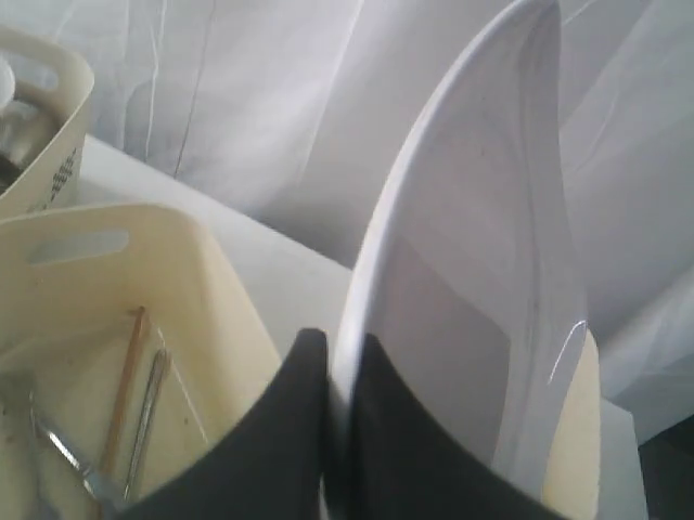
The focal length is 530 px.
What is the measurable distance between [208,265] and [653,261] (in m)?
0.505

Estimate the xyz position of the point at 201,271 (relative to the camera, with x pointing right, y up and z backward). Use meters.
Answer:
(-0.124, -0.026, -0.463)

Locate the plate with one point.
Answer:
[478,249]

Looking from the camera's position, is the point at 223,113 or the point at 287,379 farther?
the point at 223,113

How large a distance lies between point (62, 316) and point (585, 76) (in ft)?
1.732

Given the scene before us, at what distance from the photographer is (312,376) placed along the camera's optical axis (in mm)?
98

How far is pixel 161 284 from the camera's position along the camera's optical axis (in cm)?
49.0

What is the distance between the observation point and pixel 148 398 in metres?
0.484

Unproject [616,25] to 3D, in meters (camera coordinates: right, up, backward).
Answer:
(0.248, 0.197, -0.493)

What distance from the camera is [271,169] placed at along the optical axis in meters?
0.701

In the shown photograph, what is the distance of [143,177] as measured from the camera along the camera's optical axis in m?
0.701

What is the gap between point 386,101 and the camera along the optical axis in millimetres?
593

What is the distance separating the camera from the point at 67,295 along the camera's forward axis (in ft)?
1.487

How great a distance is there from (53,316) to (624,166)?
0.566 metres

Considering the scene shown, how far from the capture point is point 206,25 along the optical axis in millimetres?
610

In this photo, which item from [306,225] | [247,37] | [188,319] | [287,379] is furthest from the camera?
[306,225]

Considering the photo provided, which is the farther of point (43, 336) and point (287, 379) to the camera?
point (43, 336)

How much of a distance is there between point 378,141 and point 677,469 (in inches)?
25.64
